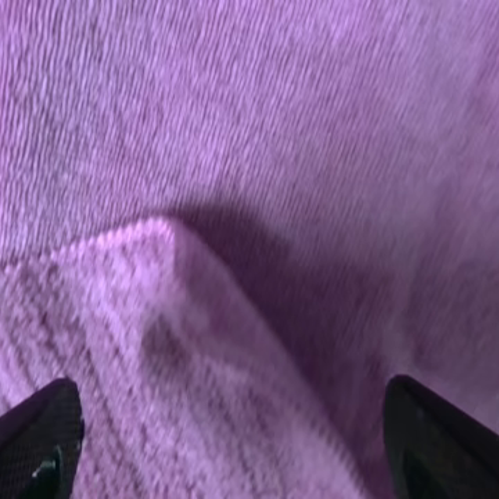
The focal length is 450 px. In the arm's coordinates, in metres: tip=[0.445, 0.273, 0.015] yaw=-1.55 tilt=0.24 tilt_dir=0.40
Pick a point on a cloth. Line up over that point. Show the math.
Cloth: pixel (404, 153)
Going straight down, the gripper lands at: (231, 377)
Offset right in the picture ≈ 0.038 m
Offset up in the picture ≈ 0.054 m
Picture right, in the arm's axes = (cos(yaw), sin(yaw)) = (cos(-1.55), sin(-1.55)) = (0.021, -1.000)
Picture up, in the arm's axes = (-sin(yaw), cos(yaw)) = (1.000, 0.021)
Move = offset right · picture right + offset up · picture up = 0.038 · (0.021, -1.000) + 0.054 · (1.000, 0.021) = (0.055, -0.037) m
Goal = tip + move = (0.445, 0.273) + (0.055, -0.037) = (0.500, 0.236) m
Distance to move = √(0.055² + (-0.037)²) = 0.066 m
Lined up already (within 0.02 m)? 0.066 ≥ 0.02, so no
